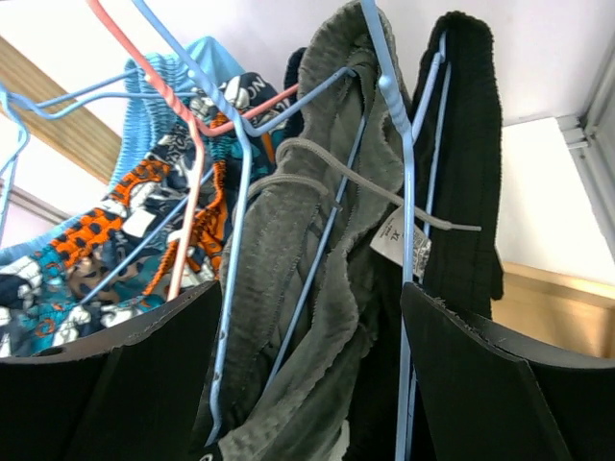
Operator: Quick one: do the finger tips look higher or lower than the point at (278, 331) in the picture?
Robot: higher
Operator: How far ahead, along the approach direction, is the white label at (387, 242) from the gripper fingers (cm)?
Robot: 8 cm
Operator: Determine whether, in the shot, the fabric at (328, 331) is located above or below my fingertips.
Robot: below
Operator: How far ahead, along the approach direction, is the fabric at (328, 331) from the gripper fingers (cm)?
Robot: 2 cm
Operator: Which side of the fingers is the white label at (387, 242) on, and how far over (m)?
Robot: right 0.05 m
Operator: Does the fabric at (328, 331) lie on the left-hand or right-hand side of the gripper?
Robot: right
